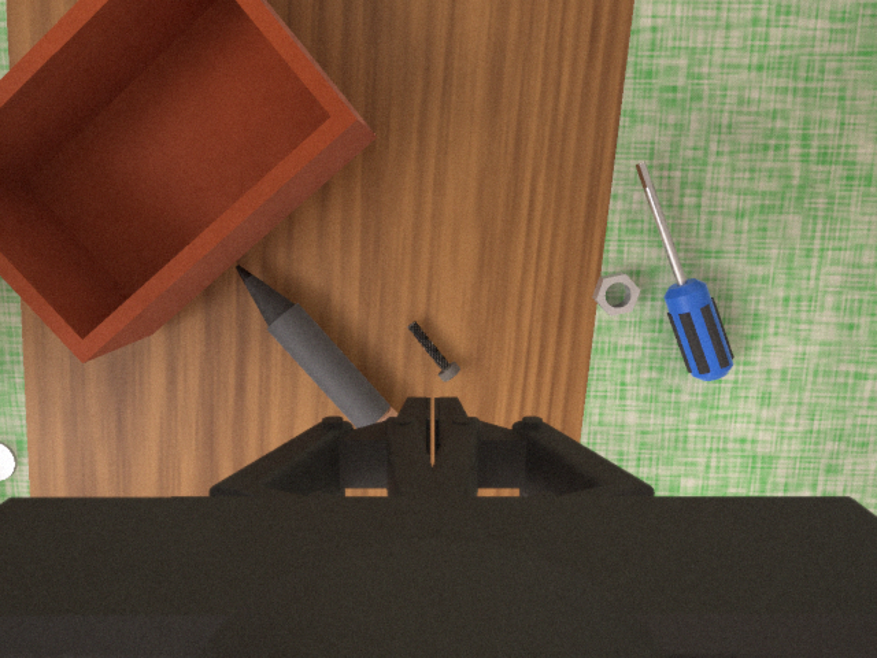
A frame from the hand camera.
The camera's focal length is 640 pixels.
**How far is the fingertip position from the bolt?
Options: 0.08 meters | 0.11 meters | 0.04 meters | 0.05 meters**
0.11 meters

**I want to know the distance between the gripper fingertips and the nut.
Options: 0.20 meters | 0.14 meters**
0.14 meters

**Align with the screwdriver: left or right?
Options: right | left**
right

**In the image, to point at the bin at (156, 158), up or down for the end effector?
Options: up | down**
up

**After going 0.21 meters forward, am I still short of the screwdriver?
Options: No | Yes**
No

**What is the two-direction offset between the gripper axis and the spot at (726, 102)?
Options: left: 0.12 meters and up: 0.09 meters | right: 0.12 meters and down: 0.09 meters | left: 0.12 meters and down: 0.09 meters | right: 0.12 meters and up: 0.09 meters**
right: 0.12 meters and up: 0.09 meters

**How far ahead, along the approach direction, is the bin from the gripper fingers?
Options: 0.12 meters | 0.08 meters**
0.12 meters

